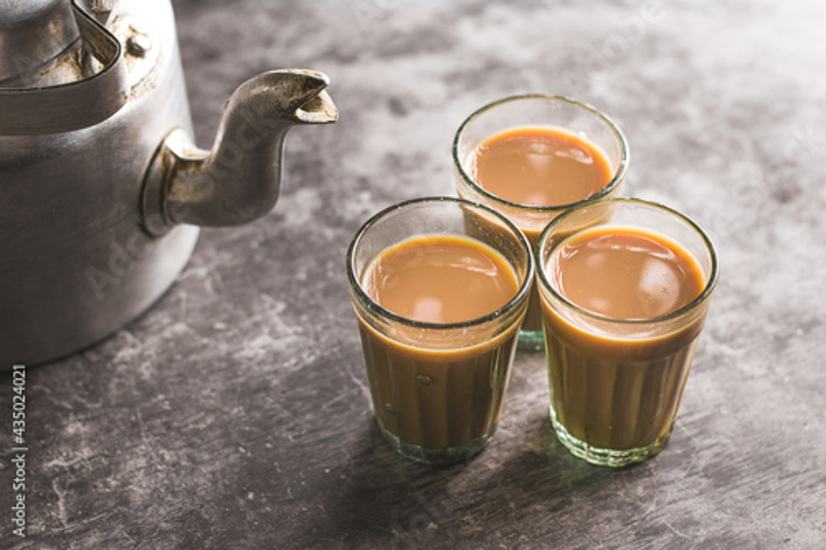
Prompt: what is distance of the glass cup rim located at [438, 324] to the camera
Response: 51.3 centimetres from the camera.

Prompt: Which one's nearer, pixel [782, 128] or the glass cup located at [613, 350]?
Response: Should be the glass cup located at [613, 350].

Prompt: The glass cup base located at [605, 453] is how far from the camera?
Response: About 56.6 centimetres from the camera.

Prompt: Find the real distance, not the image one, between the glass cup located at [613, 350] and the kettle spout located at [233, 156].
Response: roughly 15.7 centimetres

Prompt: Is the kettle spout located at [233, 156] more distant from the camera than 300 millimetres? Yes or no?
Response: Yes

